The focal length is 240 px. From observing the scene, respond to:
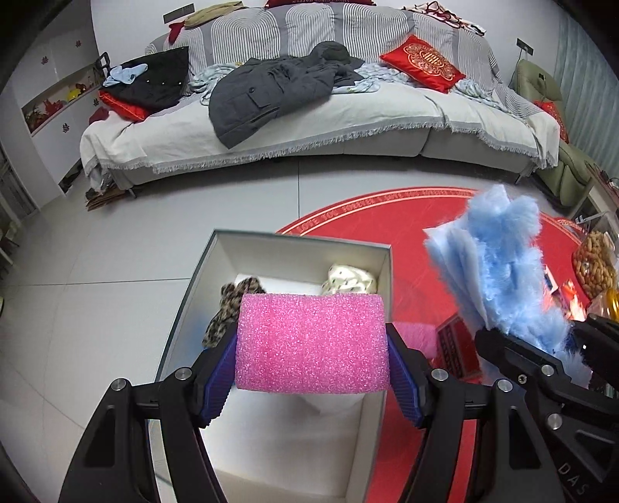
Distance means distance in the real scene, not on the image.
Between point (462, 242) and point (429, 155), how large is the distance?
3.919ft

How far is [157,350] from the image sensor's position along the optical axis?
26.62 inches

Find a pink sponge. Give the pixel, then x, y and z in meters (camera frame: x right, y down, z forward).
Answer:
[312,343], at (0.000, 0.033, 0.098)

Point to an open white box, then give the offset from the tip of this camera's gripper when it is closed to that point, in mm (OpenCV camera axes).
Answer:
[294,248], offset (-19, -53, 129)

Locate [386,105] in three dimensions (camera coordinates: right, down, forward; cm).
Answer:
(30.4, -64.8, 78.0)

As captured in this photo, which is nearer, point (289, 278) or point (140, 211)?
point (289, 278)

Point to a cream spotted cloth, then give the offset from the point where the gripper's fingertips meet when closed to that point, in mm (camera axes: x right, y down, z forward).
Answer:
(350, 281), offset (42, -17, 122)

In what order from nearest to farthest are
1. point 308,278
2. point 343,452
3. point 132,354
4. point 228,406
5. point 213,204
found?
point 343,452 → point 228,406 → point 308,278 → point 132,354 → point 213,204

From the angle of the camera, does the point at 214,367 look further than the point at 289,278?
No

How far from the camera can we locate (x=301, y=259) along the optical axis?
0.901 feet

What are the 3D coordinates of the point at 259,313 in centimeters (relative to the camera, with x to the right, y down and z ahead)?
(-2.4, 2.2, 10.4)

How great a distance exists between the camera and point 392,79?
87.4 centimetres

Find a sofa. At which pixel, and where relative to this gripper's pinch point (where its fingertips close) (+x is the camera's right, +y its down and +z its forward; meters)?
(310, 128), offset (-0.008, -0.592, 0.732)

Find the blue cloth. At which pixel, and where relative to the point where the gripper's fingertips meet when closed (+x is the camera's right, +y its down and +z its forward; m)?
(499, 267), offset (0.079, -0.034, -0.053)

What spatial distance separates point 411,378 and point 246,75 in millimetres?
1140

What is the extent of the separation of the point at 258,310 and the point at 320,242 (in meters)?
0.15

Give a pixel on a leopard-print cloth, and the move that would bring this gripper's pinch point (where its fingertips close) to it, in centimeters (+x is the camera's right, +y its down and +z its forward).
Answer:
[228,306], offset (-8.1, 0.6, 9.0)

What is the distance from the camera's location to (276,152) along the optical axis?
0.96 meters

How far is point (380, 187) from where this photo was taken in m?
1.09

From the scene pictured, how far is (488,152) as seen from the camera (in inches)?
35.44

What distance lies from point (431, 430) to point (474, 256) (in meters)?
0.07

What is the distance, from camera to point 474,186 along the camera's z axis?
1.10 meters

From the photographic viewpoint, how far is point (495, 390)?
0.06m
